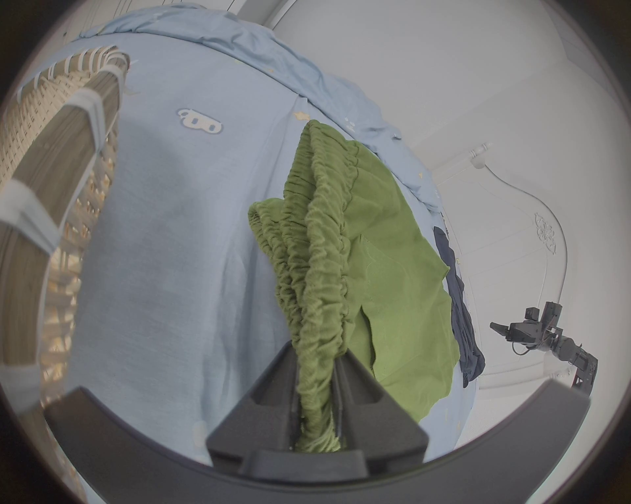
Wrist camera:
I need to know which of pixel (262, 158) and pixel (443, 214) is farther from the camera.
pixel (443, 214)
For this image, determine the depth of pixel (211, 145).
122 mm
Work out how far pixel (369, 137) is from the camera's viewpoint.
398 mm
Is pixel (247, 257) nearer to the camera than pixel (203, 333), or the other way round?
pixel (203, 333)
Straight-line distance, pixel (438, 126) to pixel (247, 257)?
1916 mm
Pixel (203, 333) is how far from pixel (211, 145)?
150 mm
From the viewpoint of this shot, is pixel (438, 126) under 2000 mm away?
yes
